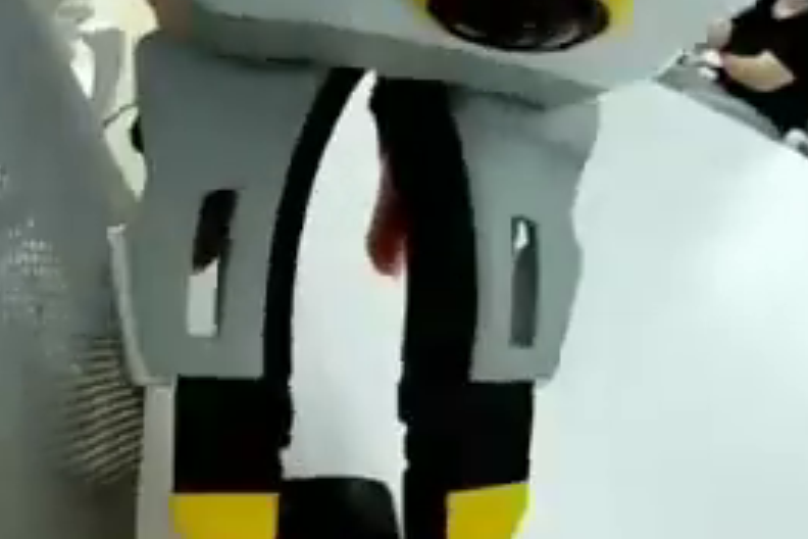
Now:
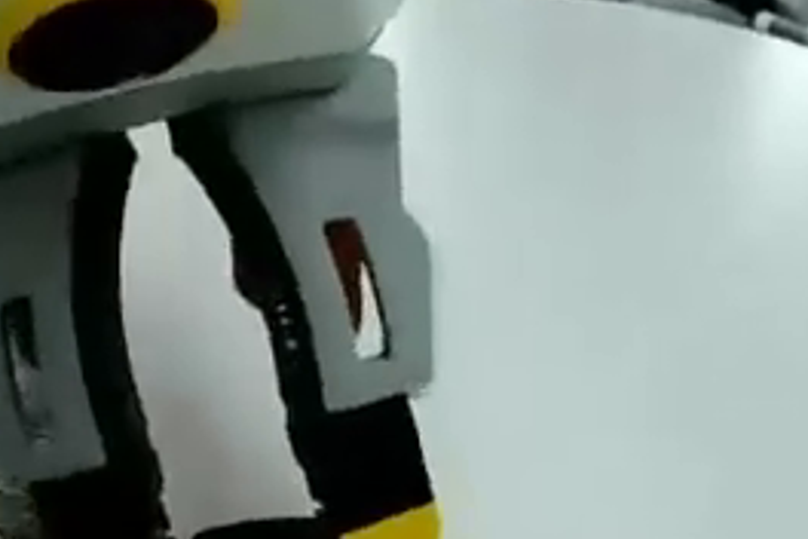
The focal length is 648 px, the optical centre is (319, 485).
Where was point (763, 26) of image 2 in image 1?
[793, 142]
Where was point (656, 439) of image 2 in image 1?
[665, 484]
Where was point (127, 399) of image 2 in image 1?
[288, 322]
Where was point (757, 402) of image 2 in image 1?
[750, 474]
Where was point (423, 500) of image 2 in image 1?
[521, 479]
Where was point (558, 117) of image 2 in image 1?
[607, 183]
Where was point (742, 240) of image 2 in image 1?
[752, 332]
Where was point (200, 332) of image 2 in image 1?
hidden
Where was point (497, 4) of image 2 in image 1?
hidden
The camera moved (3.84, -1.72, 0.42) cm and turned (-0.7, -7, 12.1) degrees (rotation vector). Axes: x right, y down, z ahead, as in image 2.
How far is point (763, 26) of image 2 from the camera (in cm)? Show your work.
Match in image 1: (793, 142)
Lens distortion: too large to triangulate
Depth ≈ 110.4 cm
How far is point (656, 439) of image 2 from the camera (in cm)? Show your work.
Match in image 1: (665, 484)
Lens distortion: too large to triangulate
Depth ≈ 19.4 cm
